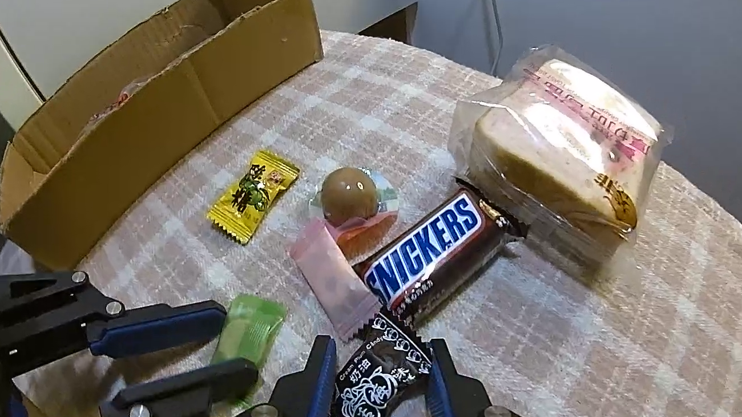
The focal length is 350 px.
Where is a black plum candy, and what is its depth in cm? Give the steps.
Pixel: (378, 389)
Opposite edges: (341, 369), (393, 410)
Size in pixels = √((393 − 341)² + (410 − 369)²) = 66 px
Real size ≈ 2.3 cm
Depth = focal length × real size / size in pixels = 350 × 2.3 / 66 = 12.2 cm
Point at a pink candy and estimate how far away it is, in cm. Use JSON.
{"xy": [335, 287], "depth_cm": 13.4}
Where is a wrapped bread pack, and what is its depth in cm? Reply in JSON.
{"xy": [561, 156], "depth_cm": 12.4}
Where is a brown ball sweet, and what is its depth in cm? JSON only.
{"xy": [349, 193], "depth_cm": 14.9}
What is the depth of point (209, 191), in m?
0.18
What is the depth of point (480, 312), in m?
0.13
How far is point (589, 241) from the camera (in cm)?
12.0
